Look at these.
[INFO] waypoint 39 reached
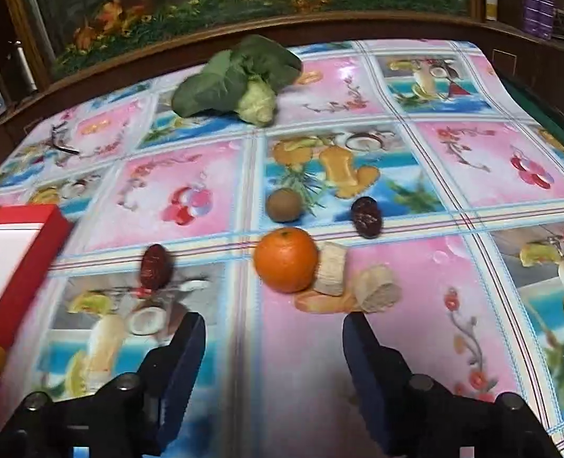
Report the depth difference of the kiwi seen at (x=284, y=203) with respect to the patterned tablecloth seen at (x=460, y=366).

69 millimeters.

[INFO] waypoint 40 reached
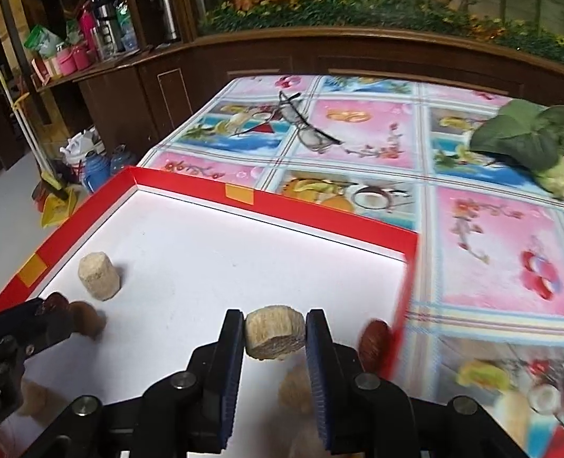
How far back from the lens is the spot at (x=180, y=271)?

208 millimeters.

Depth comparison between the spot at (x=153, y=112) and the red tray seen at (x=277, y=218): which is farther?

The spot at (x=153, y=112).

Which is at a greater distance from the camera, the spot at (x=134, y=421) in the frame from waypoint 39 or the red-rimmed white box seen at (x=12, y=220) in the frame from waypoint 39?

The red-rimmed white box seen at (x=12, y=220) in the frame from waypoint 39.

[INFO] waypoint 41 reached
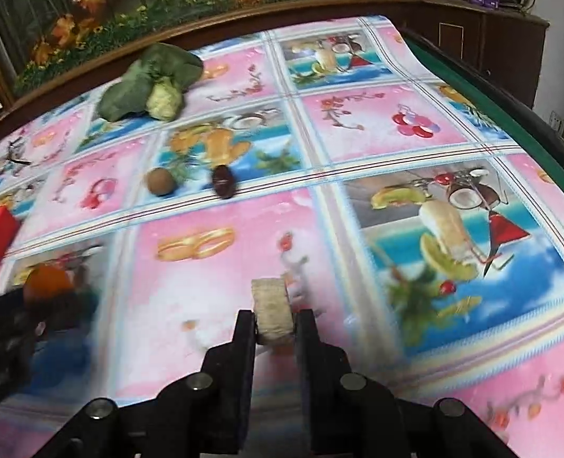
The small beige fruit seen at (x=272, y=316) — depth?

114 millimeters.

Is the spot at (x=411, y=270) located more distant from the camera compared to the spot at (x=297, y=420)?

Yep.

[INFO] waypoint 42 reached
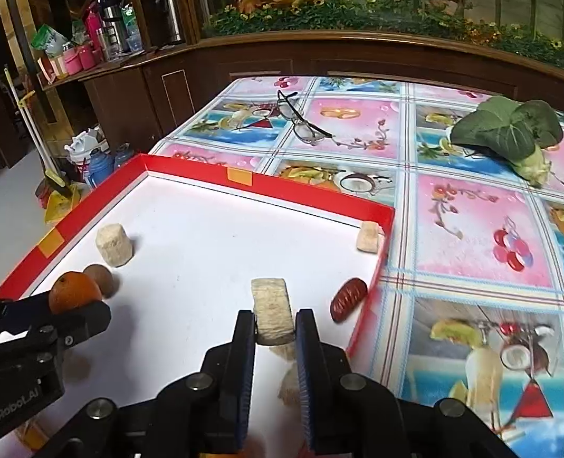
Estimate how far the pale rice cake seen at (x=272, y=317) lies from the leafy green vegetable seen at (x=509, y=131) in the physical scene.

313 millimeters.

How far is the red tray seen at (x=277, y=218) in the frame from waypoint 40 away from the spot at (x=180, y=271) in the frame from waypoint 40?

77 millimeters.

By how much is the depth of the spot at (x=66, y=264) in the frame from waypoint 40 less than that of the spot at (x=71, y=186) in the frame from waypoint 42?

1389 millimeters.

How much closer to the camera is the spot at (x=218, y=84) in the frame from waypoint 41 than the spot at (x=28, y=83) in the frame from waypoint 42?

967 millimeters.

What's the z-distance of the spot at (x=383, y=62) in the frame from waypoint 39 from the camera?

341 millimeters.

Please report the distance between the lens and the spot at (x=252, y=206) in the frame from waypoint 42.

263 millimeters.

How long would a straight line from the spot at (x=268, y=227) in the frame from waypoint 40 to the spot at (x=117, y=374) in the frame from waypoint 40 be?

142 millimeters.

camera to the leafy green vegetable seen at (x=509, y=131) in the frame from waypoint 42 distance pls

265 millimeters.

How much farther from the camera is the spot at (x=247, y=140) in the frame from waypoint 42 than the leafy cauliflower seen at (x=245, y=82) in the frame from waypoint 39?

92 millimeters.

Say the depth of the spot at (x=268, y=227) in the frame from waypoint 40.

231 millimeters.

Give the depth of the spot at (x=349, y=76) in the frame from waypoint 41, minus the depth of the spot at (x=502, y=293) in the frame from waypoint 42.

147 millimeters.

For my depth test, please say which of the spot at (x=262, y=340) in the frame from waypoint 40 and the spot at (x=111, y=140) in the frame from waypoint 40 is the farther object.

The spot at (x=111, y=140) in the frame from waypoint 40.

